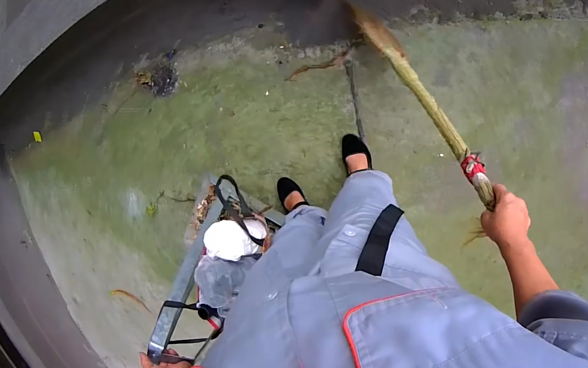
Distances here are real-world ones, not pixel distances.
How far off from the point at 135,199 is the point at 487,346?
1.509m

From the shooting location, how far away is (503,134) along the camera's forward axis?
101.3 centimetres

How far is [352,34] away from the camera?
1009 millimetres

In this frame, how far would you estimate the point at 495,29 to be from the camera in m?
0.895

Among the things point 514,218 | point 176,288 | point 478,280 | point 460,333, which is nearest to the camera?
point 460,333

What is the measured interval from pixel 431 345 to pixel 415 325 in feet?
0.057

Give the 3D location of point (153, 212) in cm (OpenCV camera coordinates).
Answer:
(-64.4, 12.1, 138.4)

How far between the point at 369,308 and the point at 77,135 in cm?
170.3

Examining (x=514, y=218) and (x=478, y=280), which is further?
(x=478, y=280)

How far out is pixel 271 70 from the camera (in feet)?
3.665

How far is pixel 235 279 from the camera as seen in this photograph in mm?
634

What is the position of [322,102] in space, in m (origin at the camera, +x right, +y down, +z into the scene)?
(0.095, -0.284, 1.111)

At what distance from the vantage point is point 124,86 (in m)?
1.264

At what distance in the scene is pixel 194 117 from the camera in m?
1.229

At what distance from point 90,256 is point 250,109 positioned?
129.9 cm

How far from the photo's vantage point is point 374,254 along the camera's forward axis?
0.384 metres

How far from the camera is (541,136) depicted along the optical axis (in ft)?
3.174

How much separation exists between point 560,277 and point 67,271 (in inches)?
112.23

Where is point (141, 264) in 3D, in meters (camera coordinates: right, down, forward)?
(-0.783, 0.387, 1.476)

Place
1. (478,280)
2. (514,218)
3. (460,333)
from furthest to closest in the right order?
(478,280) > (514,218) > (460,333)

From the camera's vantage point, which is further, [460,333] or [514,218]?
[514,218]

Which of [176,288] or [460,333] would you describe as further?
[176,288]

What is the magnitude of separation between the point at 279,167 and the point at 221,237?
0.603 m
